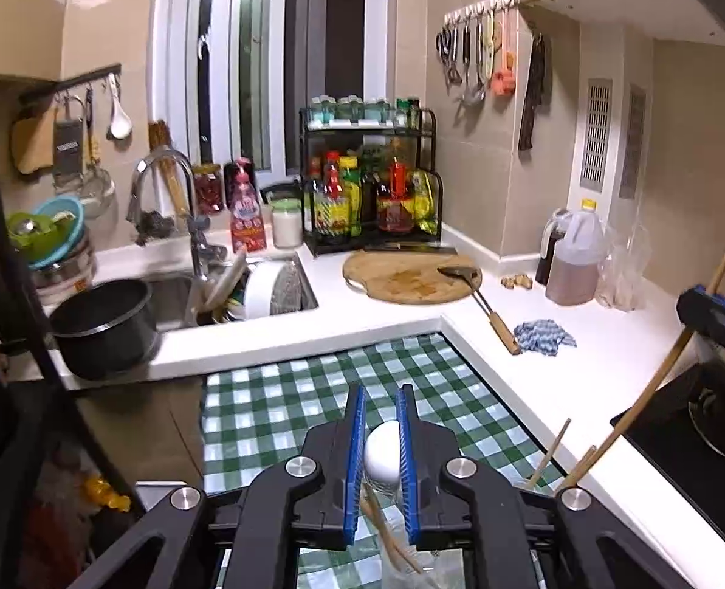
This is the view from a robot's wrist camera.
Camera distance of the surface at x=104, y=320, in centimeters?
65.1 cm
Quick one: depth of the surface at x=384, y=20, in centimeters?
102.9 cm
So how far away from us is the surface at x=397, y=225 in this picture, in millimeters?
1116 mm
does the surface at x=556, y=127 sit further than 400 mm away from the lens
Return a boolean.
true
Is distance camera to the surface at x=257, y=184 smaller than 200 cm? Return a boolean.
true
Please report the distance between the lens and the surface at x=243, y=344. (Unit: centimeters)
68.2 cm
